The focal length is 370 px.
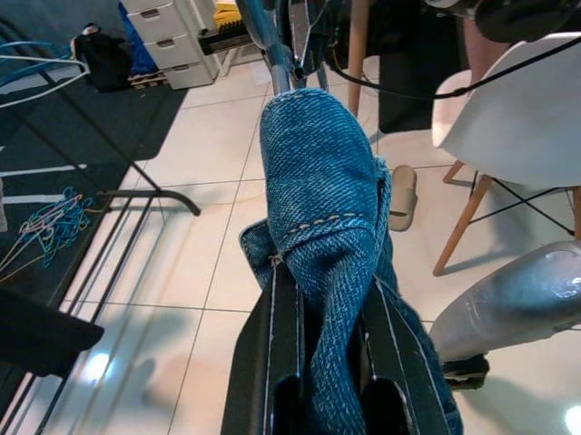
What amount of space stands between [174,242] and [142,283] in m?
0.17

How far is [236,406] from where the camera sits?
0.209ft

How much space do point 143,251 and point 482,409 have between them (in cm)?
113.6

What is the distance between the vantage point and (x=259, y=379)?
6.5 cm

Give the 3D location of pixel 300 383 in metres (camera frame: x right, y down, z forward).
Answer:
(0.001, 0.030, 0.065)

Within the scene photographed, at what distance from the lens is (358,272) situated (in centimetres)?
7.4

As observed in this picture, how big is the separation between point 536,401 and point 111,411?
1.10 metres

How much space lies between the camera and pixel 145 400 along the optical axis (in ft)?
3.37

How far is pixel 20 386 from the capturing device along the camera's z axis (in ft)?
3.69

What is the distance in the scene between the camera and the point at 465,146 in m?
0.66

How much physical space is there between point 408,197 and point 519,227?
31.2 centimetres

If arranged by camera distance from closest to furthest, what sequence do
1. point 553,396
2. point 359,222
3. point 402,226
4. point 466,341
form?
1. point 359,222
2. point 466,341
3. point 553,396
4. point 402,226

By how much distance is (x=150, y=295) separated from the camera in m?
1.22

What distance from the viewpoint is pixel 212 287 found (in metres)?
1.17

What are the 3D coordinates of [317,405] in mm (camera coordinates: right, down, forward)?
(4, 34, 65)

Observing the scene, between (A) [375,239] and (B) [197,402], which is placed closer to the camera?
(A) [375,239]

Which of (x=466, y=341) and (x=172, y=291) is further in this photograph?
(x=172, y=291)

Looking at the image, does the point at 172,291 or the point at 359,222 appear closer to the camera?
the point at 359,222

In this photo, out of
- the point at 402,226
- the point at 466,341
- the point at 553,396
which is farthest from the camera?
the point at 402,226

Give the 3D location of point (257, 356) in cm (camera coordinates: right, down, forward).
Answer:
(-0.7, 2.7, 6.9)

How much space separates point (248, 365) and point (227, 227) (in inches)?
49.07

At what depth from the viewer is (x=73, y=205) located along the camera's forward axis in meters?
1.43

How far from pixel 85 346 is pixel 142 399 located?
9.43 inches
